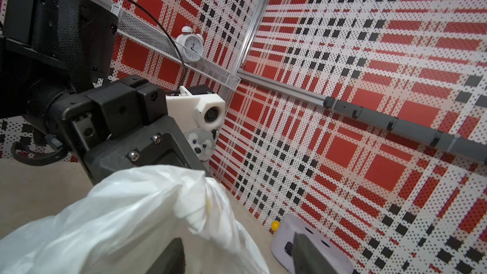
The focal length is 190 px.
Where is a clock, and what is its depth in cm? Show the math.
Location: (191, 40)
Edge pixels: (182, 57), (196, 34)
Apparent size = √((196 − 182)² + (57 − 34)²) = 27 px
Real size ≈ 8.5 cm
Depth = focal length × real size / apparent size = 190 × 8.5 / 27 = 59.8 cm
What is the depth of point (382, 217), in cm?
50.0
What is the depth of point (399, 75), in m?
0.495
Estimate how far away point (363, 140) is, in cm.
53.9
